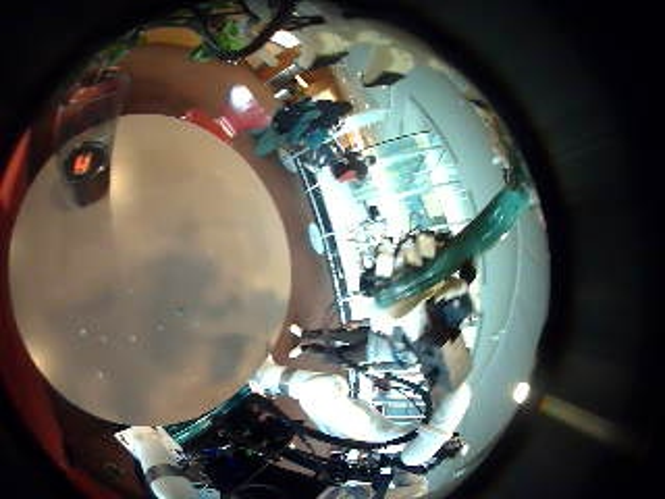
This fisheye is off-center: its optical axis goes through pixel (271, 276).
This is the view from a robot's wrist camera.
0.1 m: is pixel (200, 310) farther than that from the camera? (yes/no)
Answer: yes
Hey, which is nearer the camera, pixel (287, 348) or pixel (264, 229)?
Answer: pixel (264, 229)
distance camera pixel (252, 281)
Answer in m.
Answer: 0.488 m
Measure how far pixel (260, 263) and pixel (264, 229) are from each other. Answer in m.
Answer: 0.138 m
